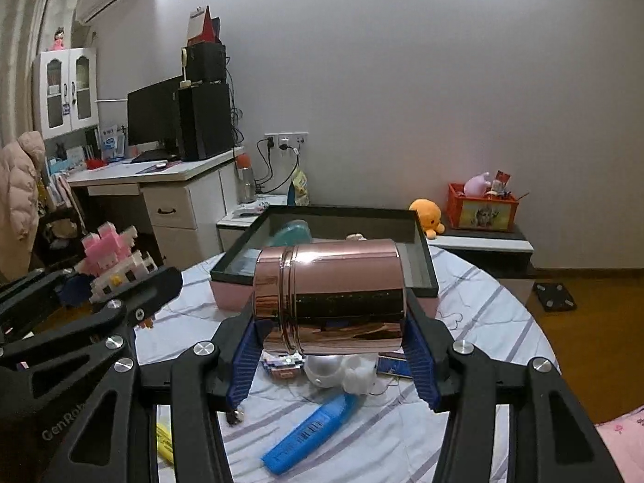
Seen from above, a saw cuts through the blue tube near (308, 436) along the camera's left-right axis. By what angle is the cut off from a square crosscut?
around 43 degrees
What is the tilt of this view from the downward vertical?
around 61 degrees
